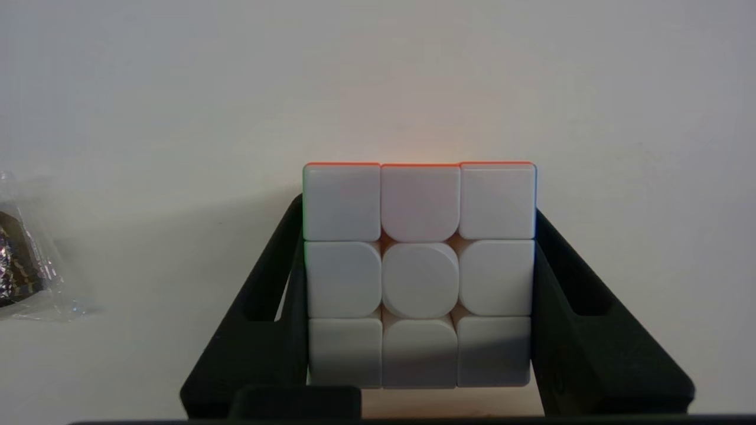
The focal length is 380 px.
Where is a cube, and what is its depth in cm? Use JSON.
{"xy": [419, 274], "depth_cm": 10.1}
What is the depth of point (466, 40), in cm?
15.7
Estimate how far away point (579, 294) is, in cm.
9.6
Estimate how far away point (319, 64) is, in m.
0.154
